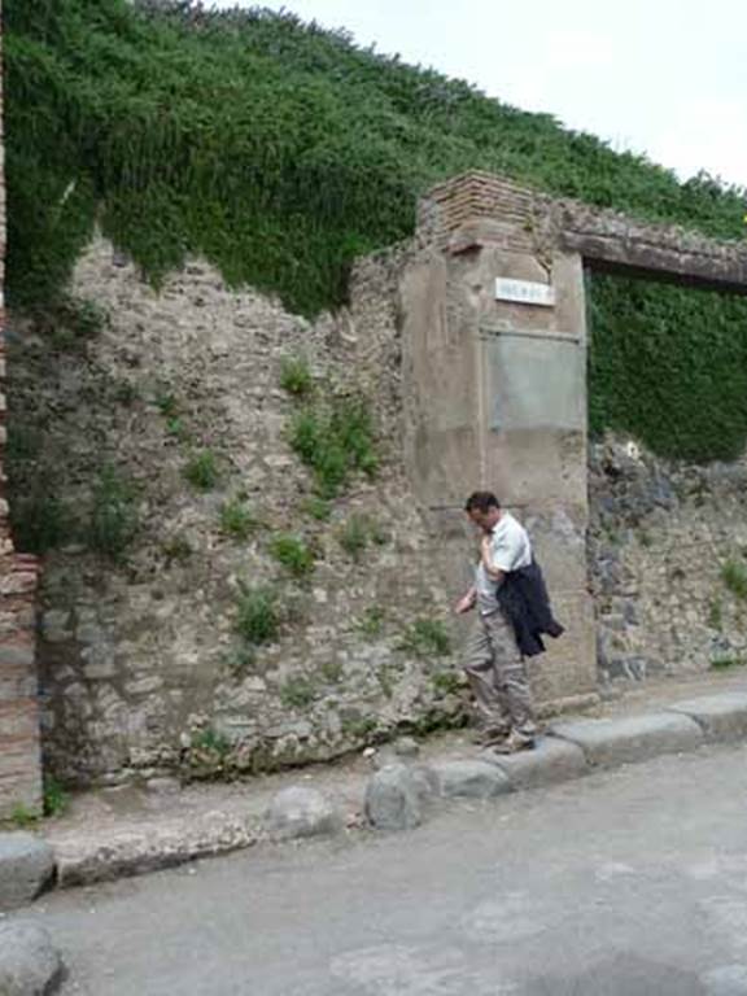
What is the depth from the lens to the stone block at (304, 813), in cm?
473.0
